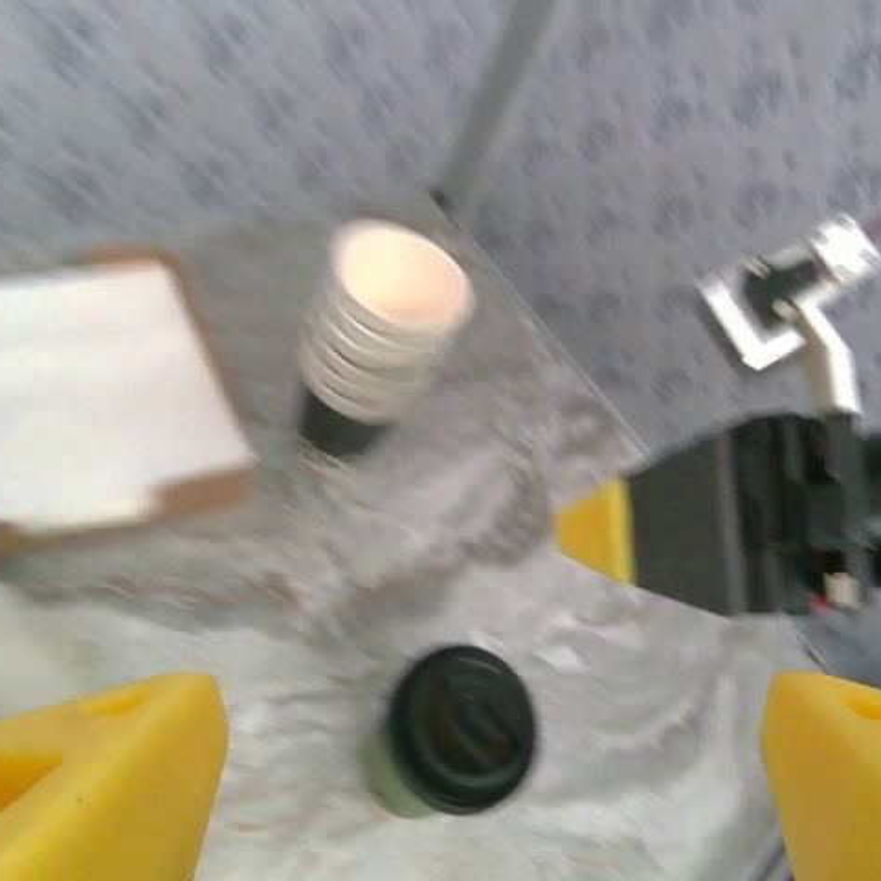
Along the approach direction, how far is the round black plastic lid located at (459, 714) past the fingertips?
Approximately 0.213 m.
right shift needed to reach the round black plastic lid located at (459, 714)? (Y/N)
N
